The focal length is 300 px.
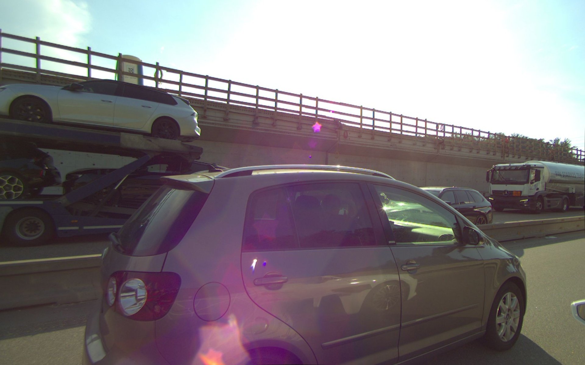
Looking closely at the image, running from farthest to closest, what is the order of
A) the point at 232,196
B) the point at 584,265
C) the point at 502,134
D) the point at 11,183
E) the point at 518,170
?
the point at 502,134
the point at 518,170
the point at 11,183
the point at 584,265
the point at 232,196

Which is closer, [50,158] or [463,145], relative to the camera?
[50,158]

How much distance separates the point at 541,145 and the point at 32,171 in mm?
42125

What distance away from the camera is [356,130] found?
19.6m

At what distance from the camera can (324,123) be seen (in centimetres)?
1823

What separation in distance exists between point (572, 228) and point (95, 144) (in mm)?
16395

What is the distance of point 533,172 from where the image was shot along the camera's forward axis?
18.0m

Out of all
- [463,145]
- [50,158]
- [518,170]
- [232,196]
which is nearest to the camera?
[232,196]

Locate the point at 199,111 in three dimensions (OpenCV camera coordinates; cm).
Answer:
(-268, -197, 841)

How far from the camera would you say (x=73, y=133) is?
6613 mm

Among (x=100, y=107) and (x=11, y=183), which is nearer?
(x=11, y=183)

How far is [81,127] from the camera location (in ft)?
21.9

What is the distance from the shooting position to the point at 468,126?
2598 centimetres

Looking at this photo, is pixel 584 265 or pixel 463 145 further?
pixel 463 145

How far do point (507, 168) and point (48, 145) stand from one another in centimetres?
2462

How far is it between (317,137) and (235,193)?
16722 millimetres

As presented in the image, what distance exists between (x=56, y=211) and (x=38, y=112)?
2.18 metres

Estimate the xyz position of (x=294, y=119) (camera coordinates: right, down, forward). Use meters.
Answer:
(-0.01, -3.61, 17.27)

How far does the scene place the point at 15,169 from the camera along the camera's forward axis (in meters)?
6.34

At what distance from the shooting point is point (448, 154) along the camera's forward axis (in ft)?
81.4

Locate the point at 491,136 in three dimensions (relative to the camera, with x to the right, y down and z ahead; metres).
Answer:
(18.31, -4.29, 27.87)

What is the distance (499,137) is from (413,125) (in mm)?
12553

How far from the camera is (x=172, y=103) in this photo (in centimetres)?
812
